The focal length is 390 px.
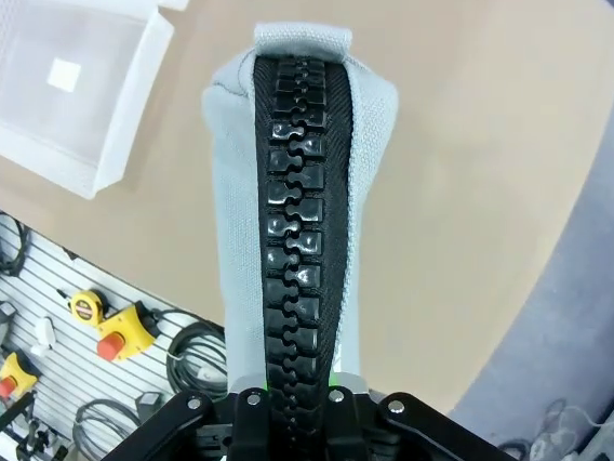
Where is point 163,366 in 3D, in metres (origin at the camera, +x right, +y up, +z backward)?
(-0.260, -0.246, -0.655)

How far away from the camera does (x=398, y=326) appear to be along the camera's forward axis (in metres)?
0.46

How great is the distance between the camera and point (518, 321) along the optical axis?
1.36m

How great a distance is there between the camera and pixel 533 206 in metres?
0.41

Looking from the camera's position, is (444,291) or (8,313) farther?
(8,313)

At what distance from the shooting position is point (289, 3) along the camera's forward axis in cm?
37.9

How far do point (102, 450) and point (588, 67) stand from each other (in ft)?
3.75

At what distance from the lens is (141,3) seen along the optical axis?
32.4 centimetres

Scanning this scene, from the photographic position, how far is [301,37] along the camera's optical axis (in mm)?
100

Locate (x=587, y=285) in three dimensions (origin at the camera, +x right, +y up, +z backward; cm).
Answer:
(114.1, -21.0, -130.3)

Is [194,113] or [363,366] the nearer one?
[194,113]

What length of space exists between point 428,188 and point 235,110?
0.33 metres

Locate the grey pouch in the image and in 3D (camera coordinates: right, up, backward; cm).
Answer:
(298, 203), at (-0.2, 0.6, -9.0)

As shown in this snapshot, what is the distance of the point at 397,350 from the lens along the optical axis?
0.46m

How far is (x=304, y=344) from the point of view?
0.09m

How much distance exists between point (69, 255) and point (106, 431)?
410 mm

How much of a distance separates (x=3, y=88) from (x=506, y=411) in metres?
1.96

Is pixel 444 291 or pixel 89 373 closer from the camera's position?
pixel 444 291
